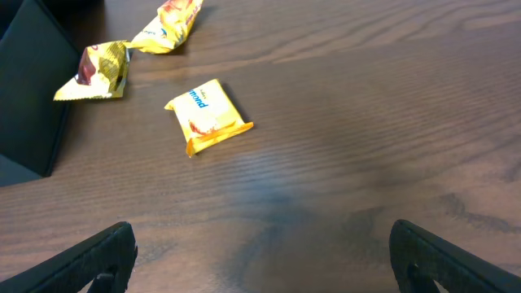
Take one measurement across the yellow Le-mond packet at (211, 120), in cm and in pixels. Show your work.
Real size ≈ 5.7 cm
Opposite edges: (195, 87), (221, 140)
Size in pixels = sqrt((221 - 195)^2 + (140 - 87)^2) = 59 px
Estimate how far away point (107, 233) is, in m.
0.081
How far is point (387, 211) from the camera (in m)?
0.194
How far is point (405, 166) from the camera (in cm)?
21.2
